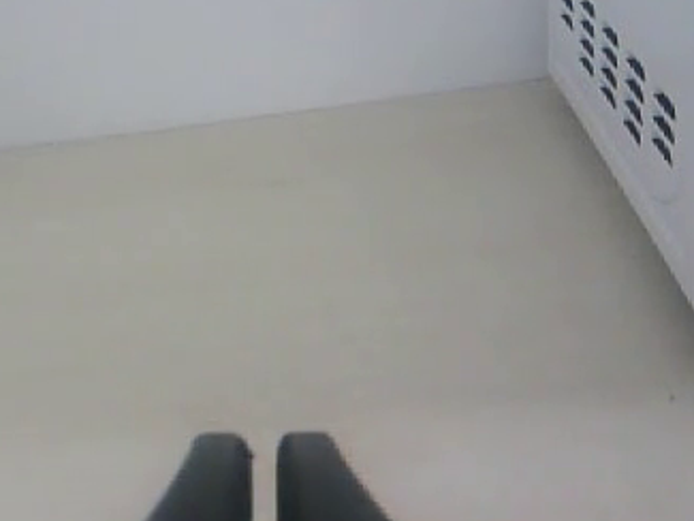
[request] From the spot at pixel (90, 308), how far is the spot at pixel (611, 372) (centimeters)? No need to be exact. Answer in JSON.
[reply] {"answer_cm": 24}
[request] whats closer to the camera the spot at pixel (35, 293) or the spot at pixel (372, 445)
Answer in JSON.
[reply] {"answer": "spot at pixel (372, 445)"}
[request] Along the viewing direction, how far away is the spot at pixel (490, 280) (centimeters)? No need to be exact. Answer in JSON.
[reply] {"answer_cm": 48}
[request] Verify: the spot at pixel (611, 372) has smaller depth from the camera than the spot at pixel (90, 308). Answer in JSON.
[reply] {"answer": true}
